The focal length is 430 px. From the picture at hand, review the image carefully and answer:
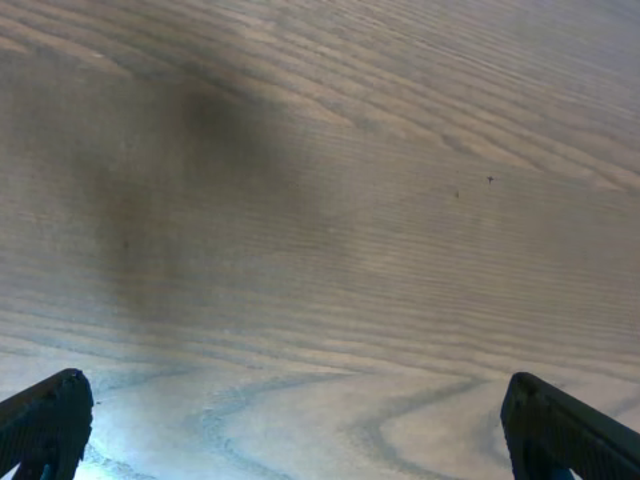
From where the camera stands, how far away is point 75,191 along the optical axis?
253 millimetres

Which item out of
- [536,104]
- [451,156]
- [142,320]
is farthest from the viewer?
[536,104]

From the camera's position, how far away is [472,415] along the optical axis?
13.06 inches

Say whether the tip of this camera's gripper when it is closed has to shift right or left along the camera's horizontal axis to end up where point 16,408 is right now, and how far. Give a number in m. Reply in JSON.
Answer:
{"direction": "left", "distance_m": 0.047}

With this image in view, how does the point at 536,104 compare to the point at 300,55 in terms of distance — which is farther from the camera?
the point at 536,104

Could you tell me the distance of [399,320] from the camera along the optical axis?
0.32 meters

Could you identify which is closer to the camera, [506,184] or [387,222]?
[387,222]

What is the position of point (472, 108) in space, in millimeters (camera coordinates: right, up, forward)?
(130, 112, 379)

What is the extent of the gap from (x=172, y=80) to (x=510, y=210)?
0.943 ft

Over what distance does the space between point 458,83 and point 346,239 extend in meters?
0.18

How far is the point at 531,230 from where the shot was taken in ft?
1.25

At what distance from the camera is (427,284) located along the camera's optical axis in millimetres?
335

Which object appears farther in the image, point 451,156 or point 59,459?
point 451,156

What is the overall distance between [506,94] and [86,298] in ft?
1.24

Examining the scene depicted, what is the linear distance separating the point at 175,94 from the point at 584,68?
1.299 ft

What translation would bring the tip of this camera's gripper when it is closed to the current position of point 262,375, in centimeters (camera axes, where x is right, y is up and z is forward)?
(-3.1, -5.4, 18.3)

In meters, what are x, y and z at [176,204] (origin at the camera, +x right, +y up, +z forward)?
(-0.093, 0.023, 0.275)

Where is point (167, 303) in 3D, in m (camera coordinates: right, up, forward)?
(-0.095, -0.039, 0.263)

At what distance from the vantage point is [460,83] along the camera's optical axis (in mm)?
379

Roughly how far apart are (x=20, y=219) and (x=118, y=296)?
0.07 m

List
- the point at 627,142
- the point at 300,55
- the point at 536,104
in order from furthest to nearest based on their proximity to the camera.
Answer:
1. the point at 627,142
2. the point at 536,104
3. the point at 300,55

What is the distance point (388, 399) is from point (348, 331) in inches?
2.22

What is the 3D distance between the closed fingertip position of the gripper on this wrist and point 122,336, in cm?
19.3

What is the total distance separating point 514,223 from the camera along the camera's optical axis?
0.38m

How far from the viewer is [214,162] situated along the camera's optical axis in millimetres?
288

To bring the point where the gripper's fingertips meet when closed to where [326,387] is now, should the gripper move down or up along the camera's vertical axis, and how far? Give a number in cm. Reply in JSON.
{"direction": "down", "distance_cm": 6.6}

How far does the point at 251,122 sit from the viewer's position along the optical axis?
0.993 feet
